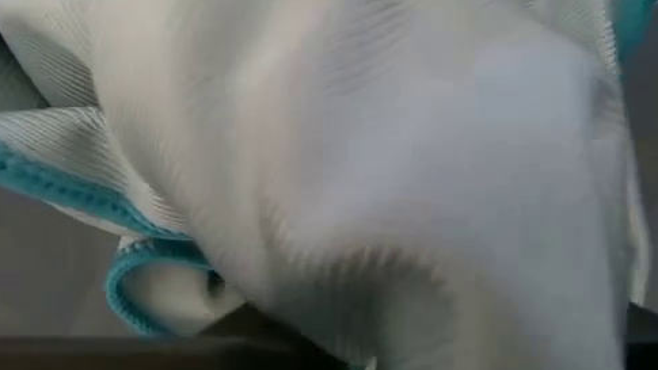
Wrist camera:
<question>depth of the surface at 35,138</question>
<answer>Looks like 9.3 centimetres.</answer>
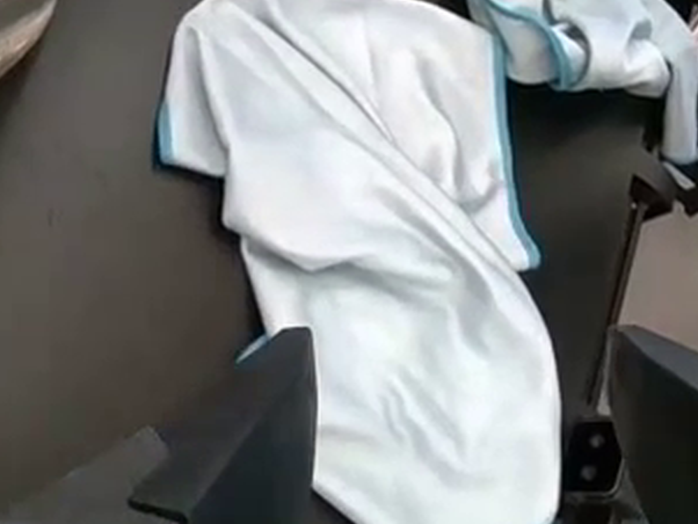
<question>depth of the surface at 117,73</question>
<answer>Looks like 37.2 centimetres.</answer>
